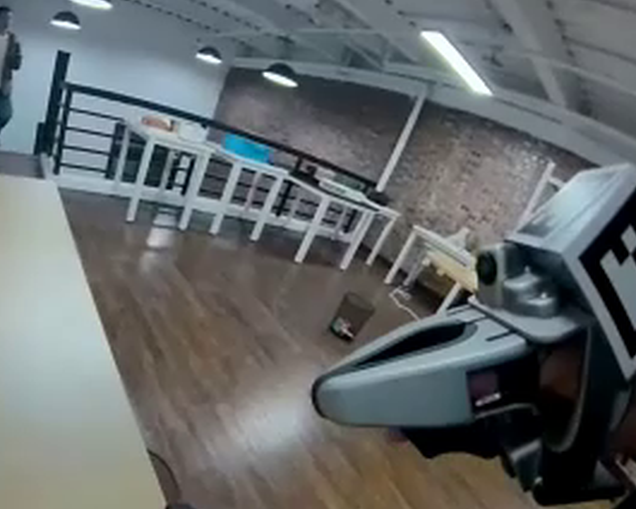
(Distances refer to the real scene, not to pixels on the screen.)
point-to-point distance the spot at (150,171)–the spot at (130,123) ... 0.79 meters.
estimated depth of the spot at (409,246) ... 4.71 meters.
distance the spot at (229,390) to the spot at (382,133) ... 5.23 meters.
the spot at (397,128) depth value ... 5.75 meters.
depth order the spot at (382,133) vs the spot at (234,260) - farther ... The spot at (382,133).
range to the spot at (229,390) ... 1.48 meters.
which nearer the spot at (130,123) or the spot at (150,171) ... The spot at (130,123).
